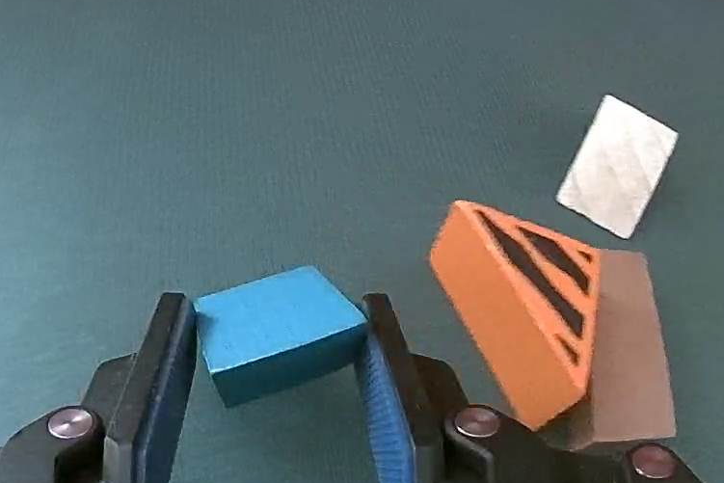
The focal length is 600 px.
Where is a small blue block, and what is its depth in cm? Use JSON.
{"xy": [282, 336], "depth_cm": 10.6}
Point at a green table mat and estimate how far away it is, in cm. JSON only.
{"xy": [181, 105], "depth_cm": 20.6}
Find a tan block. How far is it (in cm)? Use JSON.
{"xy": [634, 346], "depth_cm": 13.1}
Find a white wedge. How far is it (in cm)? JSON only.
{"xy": [617, 165], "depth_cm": 17.4}
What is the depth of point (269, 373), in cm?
10.6
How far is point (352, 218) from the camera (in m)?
0.17
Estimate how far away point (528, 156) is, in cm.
19.7
